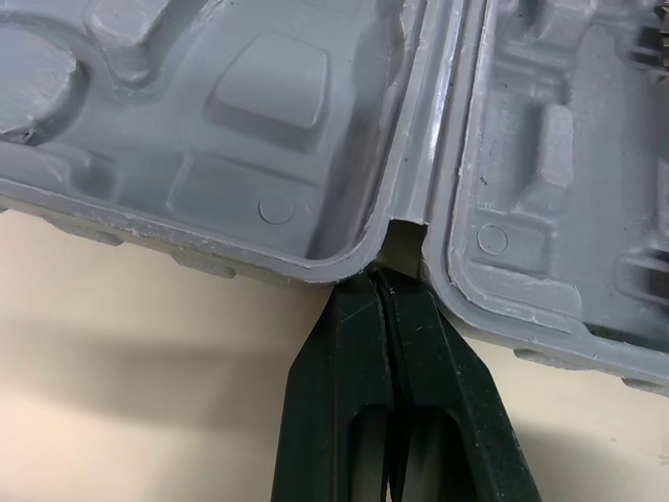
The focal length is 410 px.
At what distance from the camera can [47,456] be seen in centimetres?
8.5

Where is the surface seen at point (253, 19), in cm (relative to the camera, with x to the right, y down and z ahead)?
(-2.3, -6.4, 11.4)

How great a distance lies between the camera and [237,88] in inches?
4.15

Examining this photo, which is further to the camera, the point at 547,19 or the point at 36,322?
the point at 547,19

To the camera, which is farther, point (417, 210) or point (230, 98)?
point (230, 98)

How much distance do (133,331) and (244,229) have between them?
1.35 inches

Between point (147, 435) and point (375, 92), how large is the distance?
0.323ft

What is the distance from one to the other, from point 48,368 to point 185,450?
36 mm

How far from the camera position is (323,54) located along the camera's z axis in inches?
4.42

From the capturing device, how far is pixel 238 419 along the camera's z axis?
8.9 centimetres

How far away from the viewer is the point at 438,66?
0.319ft

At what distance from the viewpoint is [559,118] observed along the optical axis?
111mm

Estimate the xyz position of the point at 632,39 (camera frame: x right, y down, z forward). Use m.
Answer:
(0.094, -0.066, 0.128)

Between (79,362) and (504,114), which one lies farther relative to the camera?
(504,114)

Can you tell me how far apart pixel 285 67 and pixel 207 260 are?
0.059 meters

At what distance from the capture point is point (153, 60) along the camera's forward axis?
101mm

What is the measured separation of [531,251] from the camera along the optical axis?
0.330ft

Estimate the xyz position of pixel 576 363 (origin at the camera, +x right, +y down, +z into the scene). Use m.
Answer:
(0.048, 0.022, 0.080)

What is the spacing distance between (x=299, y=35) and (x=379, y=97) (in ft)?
0.099

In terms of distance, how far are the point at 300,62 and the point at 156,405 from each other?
9.2 cm

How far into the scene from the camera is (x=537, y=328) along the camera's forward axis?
78 mm
